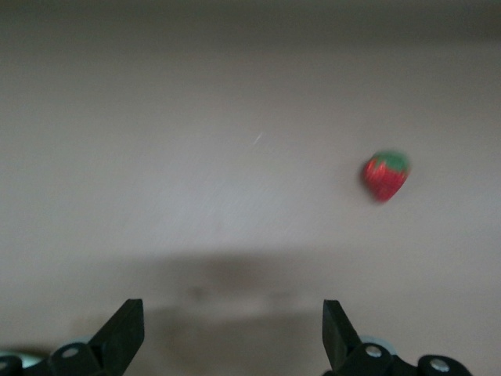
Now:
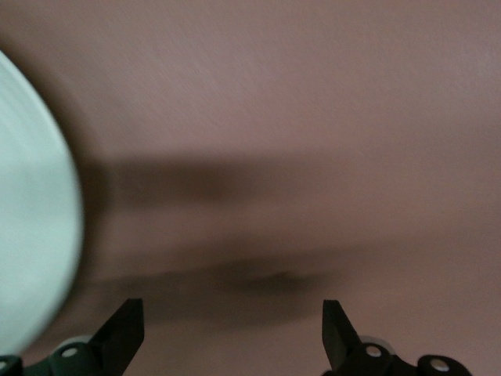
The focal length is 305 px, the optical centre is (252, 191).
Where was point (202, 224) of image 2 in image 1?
out of view
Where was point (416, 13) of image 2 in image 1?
[420, 335]
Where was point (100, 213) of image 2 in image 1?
out of view
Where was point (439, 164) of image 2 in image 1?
out of view
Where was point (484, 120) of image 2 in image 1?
out of view
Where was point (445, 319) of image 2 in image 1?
out of view
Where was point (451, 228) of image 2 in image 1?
out of view
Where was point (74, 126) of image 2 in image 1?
out of view
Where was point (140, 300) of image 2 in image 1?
on the gripper
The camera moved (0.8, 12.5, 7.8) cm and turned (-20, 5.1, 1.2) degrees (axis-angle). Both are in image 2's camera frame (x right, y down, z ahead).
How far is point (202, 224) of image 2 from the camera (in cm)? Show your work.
Match in image 1: out of view, so can't triangulate
Depth ≈ 18.0 cm
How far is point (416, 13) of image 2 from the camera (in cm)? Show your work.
Match in image 1: (420, 335)
Lens distortion: small
With the camera's turn undone = (420, 335) rotated by (20, -5.1, -1.2) degrees = (375, 213)
Disparity in y = 213 - 13 = 200 px
Pixels from centre = 213 - 191 = 22 px
Depth = (focal length × move down - pixels from centre × move ahead) / disparity = (305 × 12.5 - 22 × 7.8) / 200 = (3812.5 - 171.6) / 200 = 3640.9 / 200 = 18.2 cm
